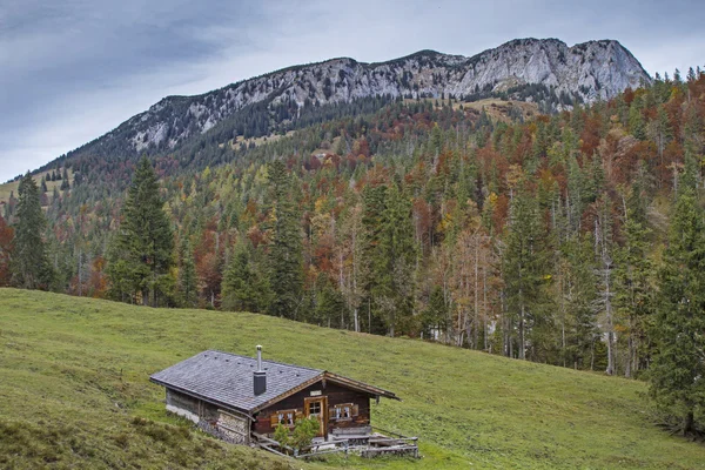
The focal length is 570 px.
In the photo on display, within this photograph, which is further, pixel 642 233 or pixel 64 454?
pixel 642 233

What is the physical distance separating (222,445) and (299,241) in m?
58.5

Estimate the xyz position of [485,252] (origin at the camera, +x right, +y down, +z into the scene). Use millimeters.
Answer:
(16168, 2066, 69562)

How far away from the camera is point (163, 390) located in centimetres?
3666

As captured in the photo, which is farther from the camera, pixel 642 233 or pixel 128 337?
pixel 642 233

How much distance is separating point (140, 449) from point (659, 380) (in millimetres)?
37335

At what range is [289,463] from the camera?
808 inches

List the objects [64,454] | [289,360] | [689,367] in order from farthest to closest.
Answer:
[289,360]
[689,367]
[64,454]

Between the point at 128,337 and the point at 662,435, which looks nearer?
the point at 662,435

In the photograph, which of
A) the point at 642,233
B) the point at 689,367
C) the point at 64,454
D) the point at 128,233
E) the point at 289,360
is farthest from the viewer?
the point at 128,233

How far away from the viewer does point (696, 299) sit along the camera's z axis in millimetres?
39188

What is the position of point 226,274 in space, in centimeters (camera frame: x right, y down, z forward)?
(-1747, 545, 7938)

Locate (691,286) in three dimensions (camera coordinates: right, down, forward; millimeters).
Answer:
(23263, 3508, 39375)

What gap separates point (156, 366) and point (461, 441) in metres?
21.7

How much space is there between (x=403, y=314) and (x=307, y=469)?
50.6 metres

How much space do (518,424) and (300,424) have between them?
759 inches

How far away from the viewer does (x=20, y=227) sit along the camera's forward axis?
7988cm

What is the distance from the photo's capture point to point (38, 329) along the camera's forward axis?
46938 mm

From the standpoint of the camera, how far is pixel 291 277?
75.4 metres

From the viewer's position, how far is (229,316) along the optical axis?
207 ft

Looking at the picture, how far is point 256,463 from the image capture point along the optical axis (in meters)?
17.9

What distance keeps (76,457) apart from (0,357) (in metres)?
22.9

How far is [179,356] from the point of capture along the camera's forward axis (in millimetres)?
45281
